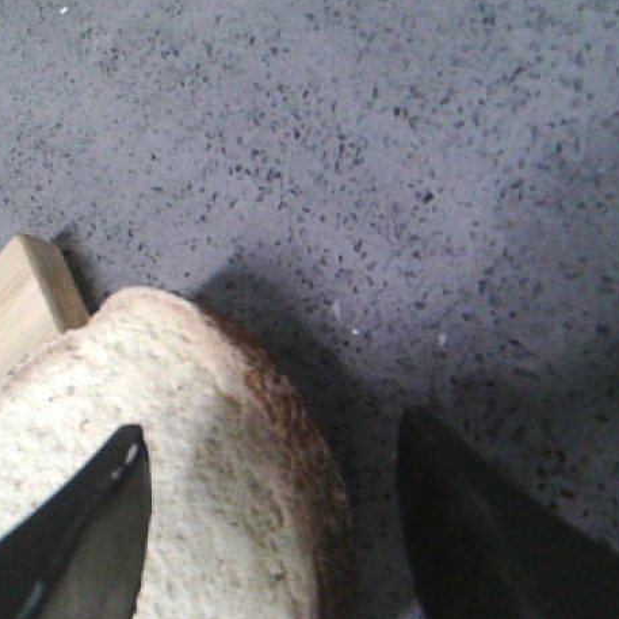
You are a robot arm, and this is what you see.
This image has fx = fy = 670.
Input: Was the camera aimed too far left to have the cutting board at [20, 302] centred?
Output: no
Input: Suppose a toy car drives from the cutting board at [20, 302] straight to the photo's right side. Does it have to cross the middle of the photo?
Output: yes
